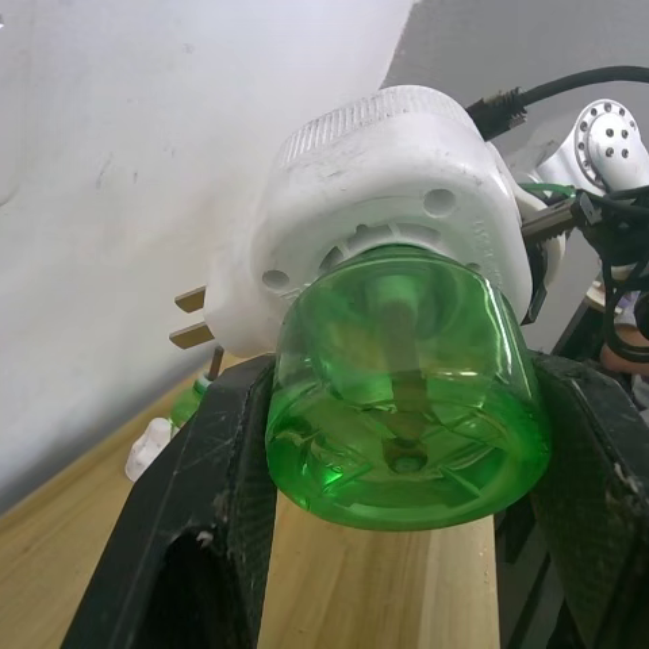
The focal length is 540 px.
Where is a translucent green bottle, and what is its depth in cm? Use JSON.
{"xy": [406, 422], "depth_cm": 7.4}
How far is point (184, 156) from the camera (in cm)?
34.0
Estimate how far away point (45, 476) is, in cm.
35.0
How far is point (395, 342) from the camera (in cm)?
7.5
